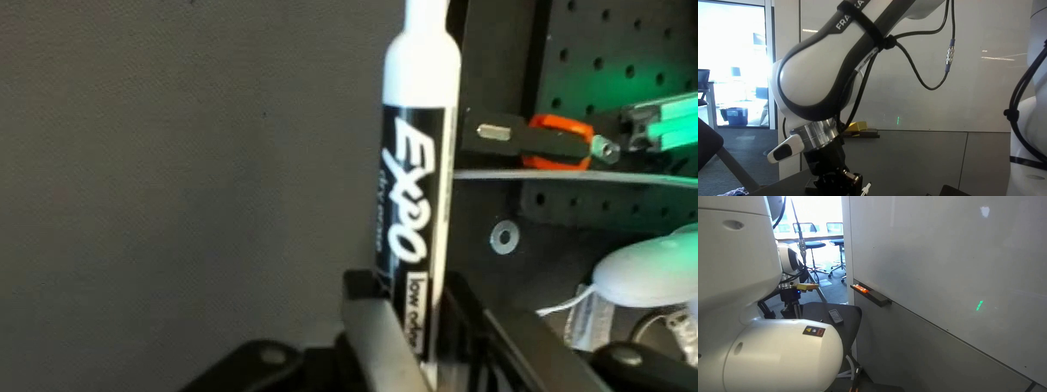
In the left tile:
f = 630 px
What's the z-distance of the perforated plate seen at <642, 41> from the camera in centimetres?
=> 36.5 cm
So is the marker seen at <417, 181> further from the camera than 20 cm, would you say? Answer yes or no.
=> No
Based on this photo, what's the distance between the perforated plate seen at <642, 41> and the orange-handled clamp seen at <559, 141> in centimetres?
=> 8.8 cm
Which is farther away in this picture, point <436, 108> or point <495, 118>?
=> Point <495, 118>
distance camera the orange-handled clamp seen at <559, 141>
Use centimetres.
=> 32.5 cm
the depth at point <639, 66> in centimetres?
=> 36.5 cm
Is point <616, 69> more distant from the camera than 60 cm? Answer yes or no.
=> No
